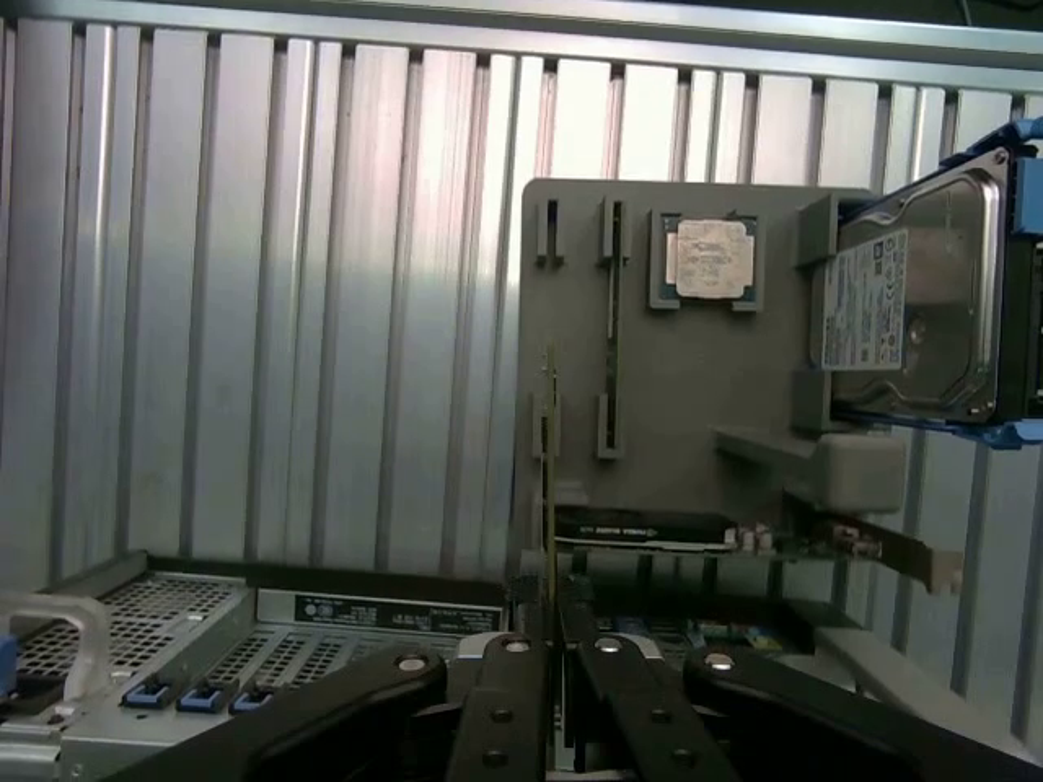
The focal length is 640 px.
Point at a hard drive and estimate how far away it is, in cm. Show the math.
Location: (929, 289)
Edge pixels: (925, 180), (925, 417)
Size in pixels = 417 - 180 = 237 px
True size: about 10.2 cm
Depth = focal length * true size / size in pixels = 640 * 10.2 / 237 = 27.5 cm
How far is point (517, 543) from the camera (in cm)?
38.3
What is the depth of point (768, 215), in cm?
37.1
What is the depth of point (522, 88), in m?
0.38
